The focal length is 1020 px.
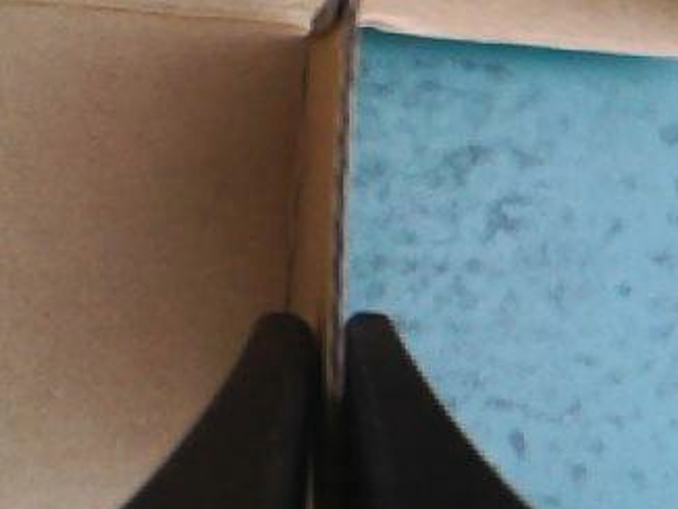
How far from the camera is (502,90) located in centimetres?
21.7

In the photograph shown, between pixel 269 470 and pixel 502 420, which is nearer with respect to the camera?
pixel 269 470

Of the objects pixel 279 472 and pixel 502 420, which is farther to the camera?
pixel 502 420

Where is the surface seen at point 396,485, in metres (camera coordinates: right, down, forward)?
(0.005, 0.018, 0.086)

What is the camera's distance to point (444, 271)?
21.7 centimetres

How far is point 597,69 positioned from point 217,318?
98 millimetres

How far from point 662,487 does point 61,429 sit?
13.1cm

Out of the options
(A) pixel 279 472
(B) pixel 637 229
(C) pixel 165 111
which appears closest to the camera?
(A) pixel 279 472

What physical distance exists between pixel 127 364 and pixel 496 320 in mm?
76

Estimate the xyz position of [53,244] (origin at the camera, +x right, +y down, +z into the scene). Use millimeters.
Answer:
(-54, -2, 193)

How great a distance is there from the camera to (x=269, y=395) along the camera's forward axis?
0.099 meters

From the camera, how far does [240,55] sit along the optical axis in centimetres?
19.7

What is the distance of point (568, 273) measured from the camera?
22.6 centimetres

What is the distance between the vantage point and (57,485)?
19.9cm

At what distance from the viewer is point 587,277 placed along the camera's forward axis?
227mm

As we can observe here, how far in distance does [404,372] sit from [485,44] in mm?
126

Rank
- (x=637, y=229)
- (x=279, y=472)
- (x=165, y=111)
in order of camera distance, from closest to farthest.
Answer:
(x=279, y=472) < (x=165, y=111) < (x=637, y=229)

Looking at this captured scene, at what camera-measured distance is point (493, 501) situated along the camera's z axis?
3.31 inches

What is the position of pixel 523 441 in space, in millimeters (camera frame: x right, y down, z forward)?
(39, 39, 228)

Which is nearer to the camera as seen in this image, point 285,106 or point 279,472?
point 279,472

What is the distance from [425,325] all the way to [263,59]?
0.065 metres

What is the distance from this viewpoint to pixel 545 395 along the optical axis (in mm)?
228

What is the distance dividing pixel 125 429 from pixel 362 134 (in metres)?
0.074
